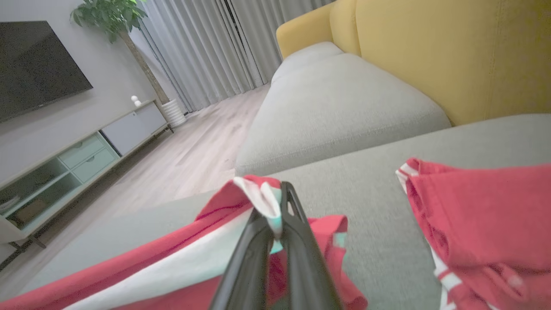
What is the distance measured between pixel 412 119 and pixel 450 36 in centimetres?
18.1

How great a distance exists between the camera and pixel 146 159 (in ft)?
7.665

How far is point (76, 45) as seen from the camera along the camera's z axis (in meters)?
2.170

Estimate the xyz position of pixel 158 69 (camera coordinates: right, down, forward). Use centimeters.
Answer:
(-185.9, -162.7, 331.8)

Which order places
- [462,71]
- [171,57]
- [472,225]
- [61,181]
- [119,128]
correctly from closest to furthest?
[472,225] < [462,71] < [61,181] < [119,128] < [171,57]

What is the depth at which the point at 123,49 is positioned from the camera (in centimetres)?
274.9

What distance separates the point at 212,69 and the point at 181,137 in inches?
58.55

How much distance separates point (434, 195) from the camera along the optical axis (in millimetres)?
188

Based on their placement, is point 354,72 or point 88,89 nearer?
point 354,72

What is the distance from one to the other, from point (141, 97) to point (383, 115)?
326.8cm

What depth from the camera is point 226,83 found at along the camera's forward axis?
3.482m

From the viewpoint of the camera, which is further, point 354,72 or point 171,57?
point 171,57

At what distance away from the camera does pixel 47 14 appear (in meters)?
1.932

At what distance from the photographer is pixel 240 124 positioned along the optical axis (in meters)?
2.095

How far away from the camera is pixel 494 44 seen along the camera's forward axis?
345 millimetres

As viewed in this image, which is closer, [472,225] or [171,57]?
[472,225]

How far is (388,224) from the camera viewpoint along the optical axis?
8.72 inches

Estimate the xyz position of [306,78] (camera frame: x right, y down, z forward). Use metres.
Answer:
(0.145, -0.444, 0.999)

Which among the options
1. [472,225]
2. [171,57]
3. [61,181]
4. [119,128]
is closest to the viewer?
[472,225]

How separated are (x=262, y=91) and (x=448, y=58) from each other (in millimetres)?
2784

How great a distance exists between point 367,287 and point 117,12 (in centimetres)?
358.9

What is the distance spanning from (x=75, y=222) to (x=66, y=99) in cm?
126.0

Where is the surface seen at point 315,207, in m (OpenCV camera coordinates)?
(0.053, 0.046, 0.281)
